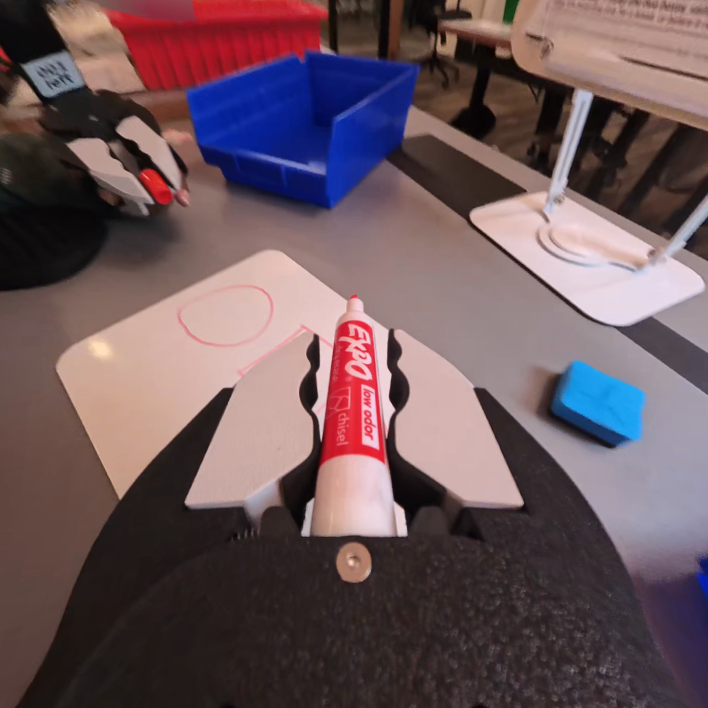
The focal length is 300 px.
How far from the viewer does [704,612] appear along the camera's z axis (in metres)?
0.162

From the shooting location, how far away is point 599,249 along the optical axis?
343 millimetres

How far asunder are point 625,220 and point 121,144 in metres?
0.607

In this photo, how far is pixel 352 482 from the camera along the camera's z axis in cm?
6.4

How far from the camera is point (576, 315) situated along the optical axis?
0.966 ft

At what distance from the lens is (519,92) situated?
3347 millimetres

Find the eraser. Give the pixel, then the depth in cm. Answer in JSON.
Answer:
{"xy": [597, 402], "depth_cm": 21.4}

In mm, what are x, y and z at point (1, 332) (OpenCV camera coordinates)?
(-321, -19, 270)

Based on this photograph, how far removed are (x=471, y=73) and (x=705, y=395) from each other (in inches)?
202.32

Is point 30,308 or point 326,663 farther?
point 30,308

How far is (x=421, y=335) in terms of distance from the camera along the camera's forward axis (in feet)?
0.905

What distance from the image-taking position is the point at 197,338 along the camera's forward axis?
269 millimetres

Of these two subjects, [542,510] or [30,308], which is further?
[30,308]

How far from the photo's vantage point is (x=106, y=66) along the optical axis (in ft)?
2.288

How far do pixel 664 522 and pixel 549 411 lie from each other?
8.7 centimetres

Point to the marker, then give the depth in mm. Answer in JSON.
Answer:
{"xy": [354, 413], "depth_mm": 78}

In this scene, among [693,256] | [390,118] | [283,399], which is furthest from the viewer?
[390,118]

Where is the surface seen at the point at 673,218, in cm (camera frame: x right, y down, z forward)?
(163.3, -69.3, 151.9)

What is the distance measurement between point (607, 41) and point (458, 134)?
0.374 meters
